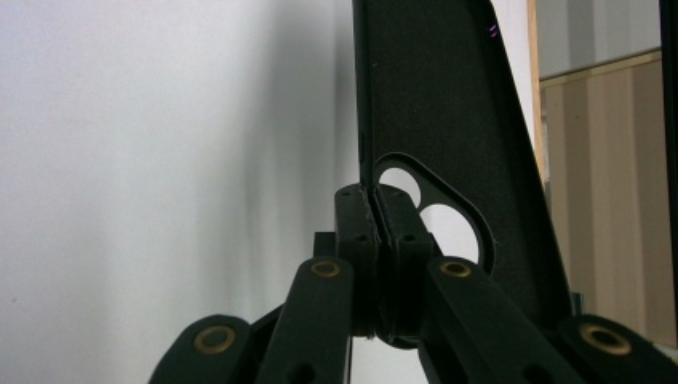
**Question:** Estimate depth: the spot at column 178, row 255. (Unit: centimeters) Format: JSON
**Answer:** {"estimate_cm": 14.2}

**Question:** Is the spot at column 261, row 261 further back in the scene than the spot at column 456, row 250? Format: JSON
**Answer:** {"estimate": false}

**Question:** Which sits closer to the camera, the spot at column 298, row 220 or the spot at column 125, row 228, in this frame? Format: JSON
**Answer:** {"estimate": "spot at column 125, row 228"}

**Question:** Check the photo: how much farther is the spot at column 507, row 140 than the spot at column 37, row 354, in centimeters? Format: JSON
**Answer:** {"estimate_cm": 3.2}

